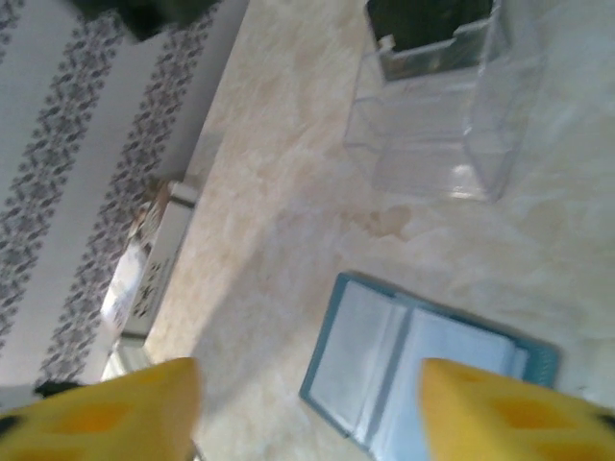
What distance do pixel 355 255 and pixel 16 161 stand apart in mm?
605

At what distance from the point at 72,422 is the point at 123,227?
0.718m

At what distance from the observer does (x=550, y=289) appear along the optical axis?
0.628 ft

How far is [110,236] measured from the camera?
70.4 cm

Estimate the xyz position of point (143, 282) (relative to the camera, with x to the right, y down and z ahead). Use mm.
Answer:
(-255, 75, 585)

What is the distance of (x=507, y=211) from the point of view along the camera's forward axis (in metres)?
0.220

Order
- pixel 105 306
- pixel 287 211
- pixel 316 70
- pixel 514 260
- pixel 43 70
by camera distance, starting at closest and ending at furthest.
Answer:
pixel 514 260, pixel 287 211, pixel 316 70, pixel 43 70, pixel 105 306

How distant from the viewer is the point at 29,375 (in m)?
0.663

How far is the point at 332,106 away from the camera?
393mm

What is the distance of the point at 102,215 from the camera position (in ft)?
2.262

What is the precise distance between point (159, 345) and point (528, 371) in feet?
1.649

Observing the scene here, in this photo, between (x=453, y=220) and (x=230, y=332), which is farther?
(x=230, y=332)

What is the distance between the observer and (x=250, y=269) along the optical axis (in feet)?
1.386

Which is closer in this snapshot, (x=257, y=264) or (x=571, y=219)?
(x=571, y=219)

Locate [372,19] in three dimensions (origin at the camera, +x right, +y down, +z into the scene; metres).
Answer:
(0.045, -0.150, 0.262)

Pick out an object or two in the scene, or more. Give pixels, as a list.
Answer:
- clear stand [428, 144]

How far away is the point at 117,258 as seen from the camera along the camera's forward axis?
2.351ft

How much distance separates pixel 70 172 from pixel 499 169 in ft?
2.225
